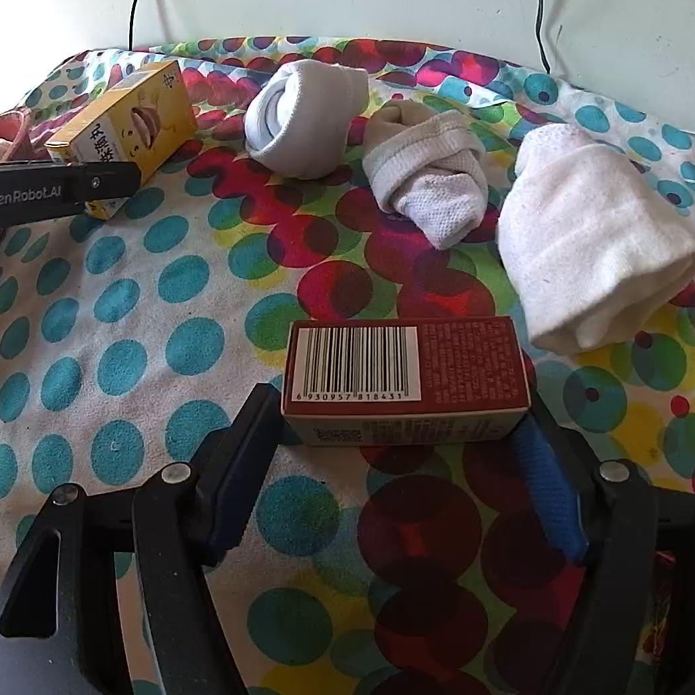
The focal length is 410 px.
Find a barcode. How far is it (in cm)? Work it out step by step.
Location: (342, 364)
Edges: (295, 364), (418, 364)
Size in the image = 418 - 295 = 123 px
Physical size ≈ 3.1 cm
Distance from the camera = focal length · physical size / size in the image = 410 · 3.1 / 123 = 10.3 cm
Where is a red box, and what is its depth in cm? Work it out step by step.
Location: (405, 379)
Edges: (283, 384), (526, 378)
Size in the image = √((526 - 283)² + (384 - 378)²) = 243 px
Physical size ≈ 6.1 cm
Distance from the camera = focal length · physical size / size in the image = 410 · 6.1 / 243 = 10.3 cm
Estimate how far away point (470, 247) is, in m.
0.165
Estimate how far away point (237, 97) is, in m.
0.251
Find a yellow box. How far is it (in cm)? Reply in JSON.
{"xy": [142, 118], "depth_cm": 17.7}
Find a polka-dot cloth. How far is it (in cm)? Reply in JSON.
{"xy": [397, 572], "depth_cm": 9.3}
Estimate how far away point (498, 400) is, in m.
0.096
